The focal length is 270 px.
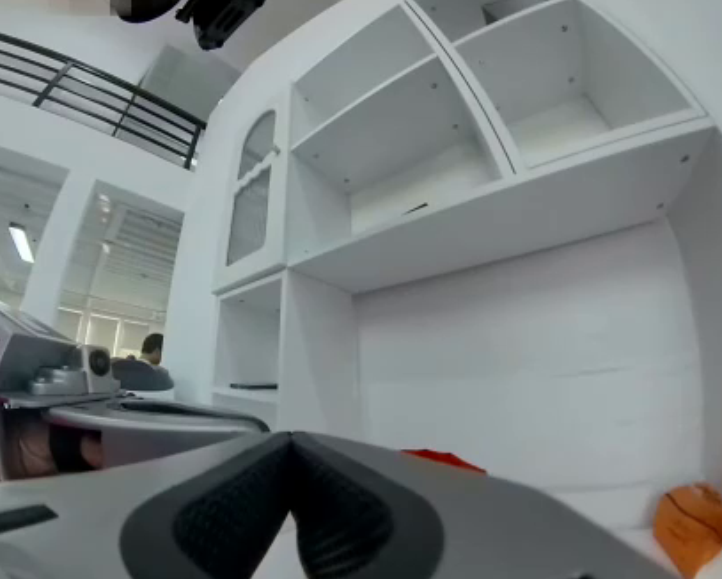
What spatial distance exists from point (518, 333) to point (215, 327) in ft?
2.110

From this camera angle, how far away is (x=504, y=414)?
435mm

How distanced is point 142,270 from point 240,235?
289.5cm

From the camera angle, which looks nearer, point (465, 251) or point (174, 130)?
point (465, 251)

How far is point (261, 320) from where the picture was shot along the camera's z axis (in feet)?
2.284

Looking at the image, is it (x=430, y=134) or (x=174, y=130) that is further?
(x=174, y=130)

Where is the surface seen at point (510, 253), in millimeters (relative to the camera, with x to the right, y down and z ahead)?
(264, -63, 466)

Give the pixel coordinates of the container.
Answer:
(444, 462)

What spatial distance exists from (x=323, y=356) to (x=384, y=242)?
25.3 centimetres

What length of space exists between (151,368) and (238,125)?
5.263 ft

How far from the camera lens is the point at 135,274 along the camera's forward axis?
246.5cm

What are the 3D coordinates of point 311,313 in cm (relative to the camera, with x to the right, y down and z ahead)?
(-9.5, 4.7, 51.6)

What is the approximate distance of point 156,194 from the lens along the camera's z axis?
1659 mm

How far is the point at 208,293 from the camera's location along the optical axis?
3.889 feet

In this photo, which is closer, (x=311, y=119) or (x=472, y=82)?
(x=472, y=82)

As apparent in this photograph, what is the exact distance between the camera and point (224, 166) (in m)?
1.469

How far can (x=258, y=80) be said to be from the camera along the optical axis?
5.092 feet

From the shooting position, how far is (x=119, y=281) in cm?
237.4
